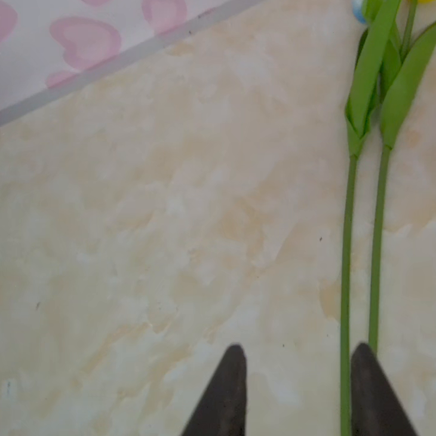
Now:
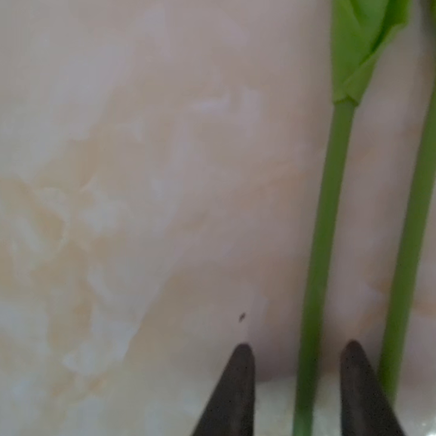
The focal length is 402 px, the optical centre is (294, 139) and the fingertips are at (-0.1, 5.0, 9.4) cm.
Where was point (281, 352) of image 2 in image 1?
[336, 252]
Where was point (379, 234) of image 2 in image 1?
[370, 202]
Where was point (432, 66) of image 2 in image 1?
[383, 146]
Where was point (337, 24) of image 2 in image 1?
[348, 133]
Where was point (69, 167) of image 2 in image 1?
[259, 189]
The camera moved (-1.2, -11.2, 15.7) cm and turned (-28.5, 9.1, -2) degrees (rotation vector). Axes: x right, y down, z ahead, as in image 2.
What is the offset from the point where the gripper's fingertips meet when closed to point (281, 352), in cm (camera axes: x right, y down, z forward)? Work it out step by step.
Match in image 1: (336, 252)
Lens distortion: small
Without the rotation = (336, 252) rotated by (28.5, -9.1, 2) degrees = (270, 47)
Parallax in y = 47 − 352 = -305 px
Pixels from centre = 47 − 139 = -92 px
Depth = (focal length × move down − pixels from centre × move ahead) ÷ parallax = (402 × (-11.2) − (-92) × 15.7) ÷ (-305) = (-4502.4 − (-1444.4)) ÷ (-305) = -3058 ÷ (-305) = 10.0 cm
Right of the camera ≈ -0.3 cm
Down from the camera ≈ 5.0 cm
From the fingertips = (right, down, depth) − fingertips = (-0.3, 5.0, 10.0) − (-0.1, 5.0, 9.4) = (-0.2, 0.0, 0.6) cm
If I closed now, would that point be between the fingertips? maybe
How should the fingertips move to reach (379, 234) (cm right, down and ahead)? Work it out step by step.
Match in image 1: (370, 202)
Lens distortion: small
Without the rotation = (370, 202) rotated by (28.5, -9.1, 2) degrees = (307, -2)
Parallax in y = -2 − 234 = -236 px
Pixels from centre = -2 − 139 = -141 px
Depth = (focal length × move down − pixels from centre × move ahead) ÷ parallax = (402 × (-11.2) − (-141) × 15.7) ÷ (-236) = (-4502.4 − (-2213.7)) ÷ (-236) = -2288.7 ÷ (-236) = 9.7 cm
Right of the camera = (x − centre x) × depth ÷ focal length = (379 − 294) × 9.7 ÷ 402 = 2.1 cm
Down from the camera = (y − centre y) × depth ÷ focal length = (234 − 139) × 9.7 ÷ 402 = 2.3 cm
From the fingertips = (right, down, depth) − fingertips = (2.1, 2.3, 9.7) − (-0.1, 5.0, 9.4) = (2.2, -2.7, 0.3) cm
If I closed now, would that point be between the fingertips? no
